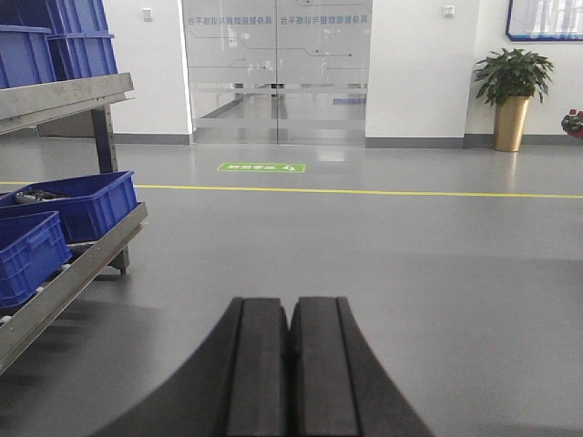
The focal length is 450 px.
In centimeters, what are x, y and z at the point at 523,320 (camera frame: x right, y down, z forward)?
(90.6, 45.2, 169.3)

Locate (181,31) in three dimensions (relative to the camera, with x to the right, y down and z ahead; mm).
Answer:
(-907, -1547, 4191)

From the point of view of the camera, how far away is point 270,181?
3.360 m

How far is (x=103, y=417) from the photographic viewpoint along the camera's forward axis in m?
1.283

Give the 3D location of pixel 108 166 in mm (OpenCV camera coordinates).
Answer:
(-730, -139, 1934)

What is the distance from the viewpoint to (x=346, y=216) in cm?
269.2

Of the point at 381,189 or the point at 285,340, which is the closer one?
the point at 285,340

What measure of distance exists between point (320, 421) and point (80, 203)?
64.00 inches

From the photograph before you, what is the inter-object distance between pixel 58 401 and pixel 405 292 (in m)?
1.308

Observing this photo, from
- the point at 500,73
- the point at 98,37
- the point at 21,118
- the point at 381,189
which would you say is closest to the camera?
the point at 21,118

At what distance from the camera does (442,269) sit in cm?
206.5

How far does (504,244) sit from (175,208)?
1894 millimetres

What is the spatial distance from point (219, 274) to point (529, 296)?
1.305m

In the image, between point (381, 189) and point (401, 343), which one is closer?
point (401, 343)

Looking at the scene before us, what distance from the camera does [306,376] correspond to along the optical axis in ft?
0.296

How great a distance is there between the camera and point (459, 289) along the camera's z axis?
190.5cm

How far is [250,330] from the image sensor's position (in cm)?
10.4

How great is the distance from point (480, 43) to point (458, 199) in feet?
6.575

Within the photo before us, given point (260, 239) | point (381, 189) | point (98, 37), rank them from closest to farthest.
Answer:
point (98, 37) < point (260, 239) < point (381, 189)

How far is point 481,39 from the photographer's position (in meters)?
4.150

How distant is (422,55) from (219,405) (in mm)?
4398

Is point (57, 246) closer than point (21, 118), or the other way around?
point (21, 118)

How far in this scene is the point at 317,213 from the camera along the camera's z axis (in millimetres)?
2748
